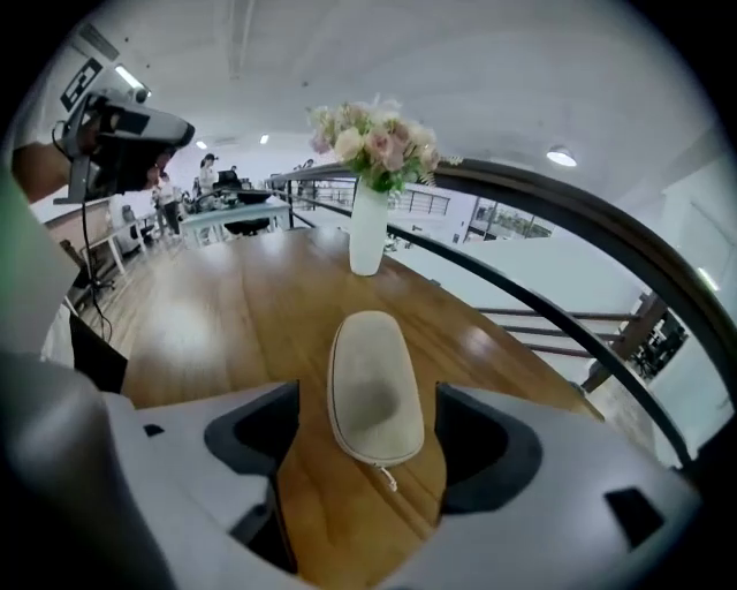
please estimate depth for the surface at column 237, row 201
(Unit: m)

About 1.112 m.

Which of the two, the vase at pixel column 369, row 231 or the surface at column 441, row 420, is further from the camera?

The vase at pixel column 369, row 231.

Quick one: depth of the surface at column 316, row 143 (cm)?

About 21.0 cm.

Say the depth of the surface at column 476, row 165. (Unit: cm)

About 28.3 cm.

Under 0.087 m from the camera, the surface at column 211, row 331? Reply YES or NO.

NO.

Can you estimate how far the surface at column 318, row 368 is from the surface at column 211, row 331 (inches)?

About 7.0 in.

